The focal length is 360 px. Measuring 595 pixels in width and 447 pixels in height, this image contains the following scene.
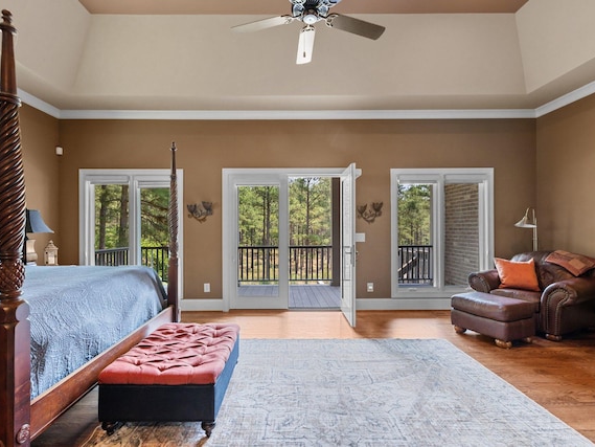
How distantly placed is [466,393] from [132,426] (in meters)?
2.40

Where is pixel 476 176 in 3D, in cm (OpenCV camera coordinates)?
(277, -73, 561)

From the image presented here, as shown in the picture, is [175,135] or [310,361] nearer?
[310,361]

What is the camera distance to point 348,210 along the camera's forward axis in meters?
4.82

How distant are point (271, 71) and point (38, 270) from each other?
3.45 meters

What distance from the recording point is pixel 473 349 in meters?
3.77

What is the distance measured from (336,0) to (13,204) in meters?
2.40

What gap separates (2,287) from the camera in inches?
58.4

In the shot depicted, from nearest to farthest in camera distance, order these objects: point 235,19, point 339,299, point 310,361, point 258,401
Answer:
point 258,401
point 310,361
point 235,19
point 339,299

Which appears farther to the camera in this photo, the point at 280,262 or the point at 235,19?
the point at 280,262

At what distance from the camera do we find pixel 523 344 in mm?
3899

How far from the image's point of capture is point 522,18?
4364 mm

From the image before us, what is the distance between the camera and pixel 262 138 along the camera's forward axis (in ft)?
18.0

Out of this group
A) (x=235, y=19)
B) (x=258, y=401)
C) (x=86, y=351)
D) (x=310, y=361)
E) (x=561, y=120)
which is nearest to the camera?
(x=86, y=351)

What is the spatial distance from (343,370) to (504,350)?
71.9 inches

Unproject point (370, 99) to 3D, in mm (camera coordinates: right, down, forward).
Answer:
(1018, -1723, 5004)

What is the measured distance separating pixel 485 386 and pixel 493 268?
3.16 meters

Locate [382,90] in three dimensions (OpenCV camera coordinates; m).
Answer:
(1.12, -1.77, 4.77)

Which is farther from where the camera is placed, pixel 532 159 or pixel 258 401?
pixel 532 159

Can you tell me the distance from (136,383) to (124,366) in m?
0.13

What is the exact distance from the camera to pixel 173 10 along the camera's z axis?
4.15 metres

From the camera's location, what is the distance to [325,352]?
3621 millimetres

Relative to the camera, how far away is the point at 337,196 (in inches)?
314
